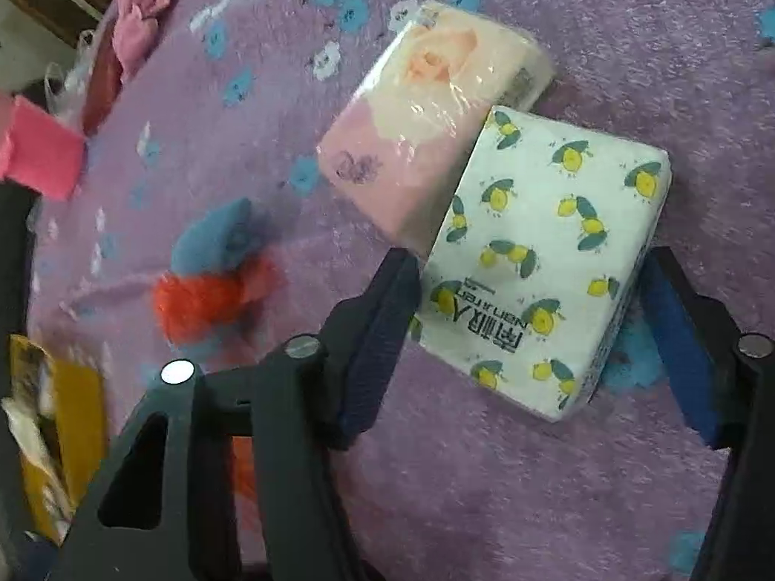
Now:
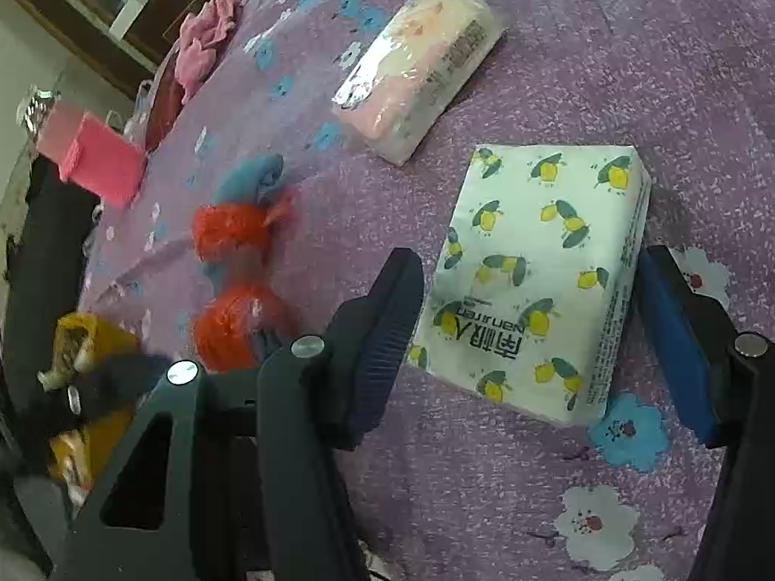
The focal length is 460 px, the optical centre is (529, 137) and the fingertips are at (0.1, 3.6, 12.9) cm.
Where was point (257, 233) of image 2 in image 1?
[234, 311]
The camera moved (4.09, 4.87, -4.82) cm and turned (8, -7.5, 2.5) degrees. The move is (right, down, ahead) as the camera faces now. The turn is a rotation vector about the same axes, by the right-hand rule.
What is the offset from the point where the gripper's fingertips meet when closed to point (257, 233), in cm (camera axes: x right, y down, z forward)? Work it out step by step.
Same point in image 1: (234, 311)
Lens distortion: too large to triangulate
Estimated depth ~ 20.2 cm
Right of the camera ~ -13.9 cm
Down from the camera ~ 4.9 cm
Offset = (right, down, depth) - fingertips = (-13.9, 4.9, 20.2) - (0.1, 3.6, 12.9) = (-14.0, 1.3, 7.3) cm
Between the fingers? no
